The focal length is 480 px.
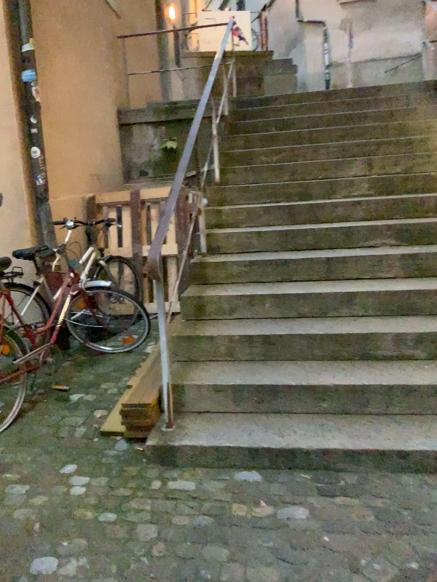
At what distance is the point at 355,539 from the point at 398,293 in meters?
1.60

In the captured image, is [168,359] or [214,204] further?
[214,204]

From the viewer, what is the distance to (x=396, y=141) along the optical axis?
182 inches

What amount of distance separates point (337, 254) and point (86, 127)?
9.07ft

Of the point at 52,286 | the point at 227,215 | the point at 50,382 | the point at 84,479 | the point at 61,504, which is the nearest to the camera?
the point at 61,504

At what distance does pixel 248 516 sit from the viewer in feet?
6.28

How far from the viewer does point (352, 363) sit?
2.58 meters

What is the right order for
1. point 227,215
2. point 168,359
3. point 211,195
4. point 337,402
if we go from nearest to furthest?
point 337,402
point 168,359
point 227,215
point 211,195

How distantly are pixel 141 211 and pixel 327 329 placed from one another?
8.26 feet

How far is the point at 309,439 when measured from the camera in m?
2.25

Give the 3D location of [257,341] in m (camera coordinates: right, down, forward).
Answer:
(0.23, 0.33, 2.82)

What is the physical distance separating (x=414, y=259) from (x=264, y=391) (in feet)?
4.82

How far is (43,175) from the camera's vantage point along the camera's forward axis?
3750 mm

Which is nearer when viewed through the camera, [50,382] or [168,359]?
[168,359]

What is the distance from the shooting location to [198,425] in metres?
2.42

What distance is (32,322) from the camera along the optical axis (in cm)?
340

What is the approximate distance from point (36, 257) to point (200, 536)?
255 cm

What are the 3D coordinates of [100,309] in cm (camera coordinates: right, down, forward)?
(-86, 18, 354)

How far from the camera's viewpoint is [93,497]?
2.07 metres

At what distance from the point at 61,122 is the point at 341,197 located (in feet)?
7.97

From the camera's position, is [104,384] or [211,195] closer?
[104,384]

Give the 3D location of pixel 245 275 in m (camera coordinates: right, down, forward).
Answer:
(0.19, -0.07, 3.31)

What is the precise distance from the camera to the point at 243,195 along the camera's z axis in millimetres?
4223
